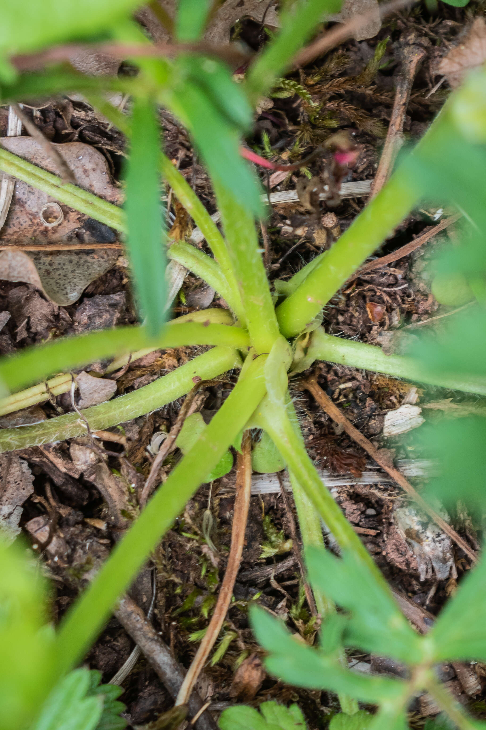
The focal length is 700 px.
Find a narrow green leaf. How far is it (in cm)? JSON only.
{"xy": [147, 215], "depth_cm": 7.6}
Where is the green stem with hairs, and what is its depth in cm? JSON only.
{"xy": [159, 517], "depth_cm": 9.3}
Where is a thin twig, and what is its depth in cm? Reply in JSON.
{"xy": [230, 566], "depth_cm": 12.4}
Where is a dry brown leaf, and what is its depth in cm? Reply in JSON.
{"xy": [248, 679], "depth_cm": 12.4}
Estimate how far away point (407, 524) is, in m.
0.131
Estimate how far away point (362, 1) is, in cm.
12.5
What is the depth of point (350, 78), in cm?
13.4
